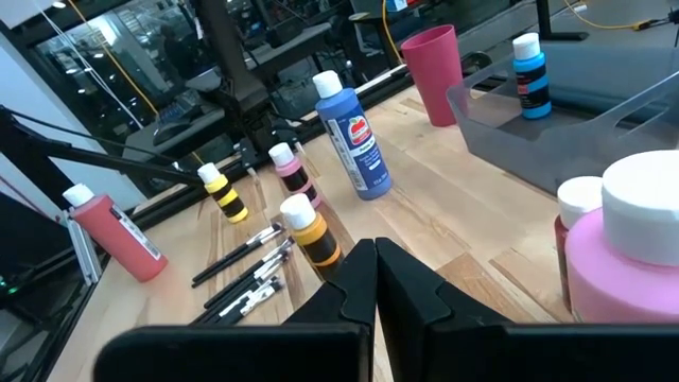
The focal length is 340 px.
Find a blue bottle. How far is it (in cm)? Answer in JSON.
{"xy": [337, 106], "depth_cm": 38.4}
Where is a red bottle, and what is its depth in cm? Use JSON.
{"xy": [100, 216], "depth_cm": 45.9}
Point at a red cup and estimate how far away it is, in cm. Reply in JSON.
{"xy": [430, 48], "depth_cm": 46.0}
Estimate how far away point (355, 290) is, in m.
0.070
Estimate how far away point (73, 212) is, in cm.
45.5
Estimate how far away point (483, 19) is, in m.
3.498
